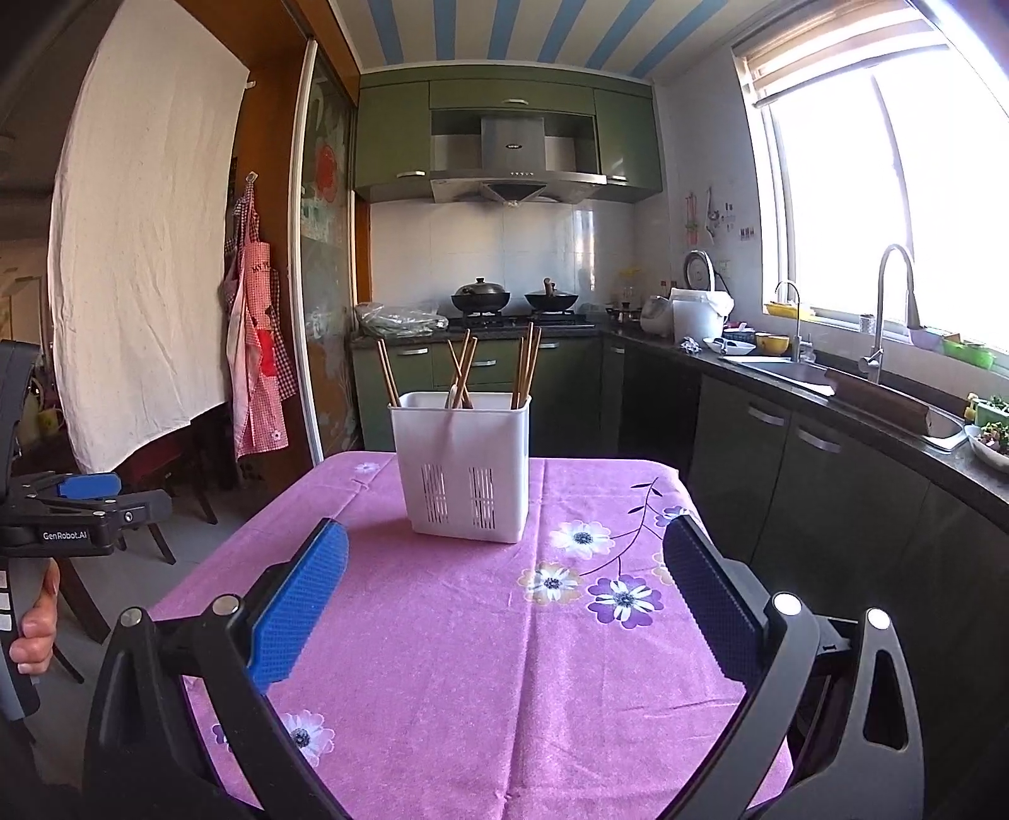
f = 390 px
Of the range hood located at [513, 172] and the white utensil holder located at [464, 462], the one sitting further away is the range hood.
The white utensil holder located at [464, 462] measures 142 millimetres across.
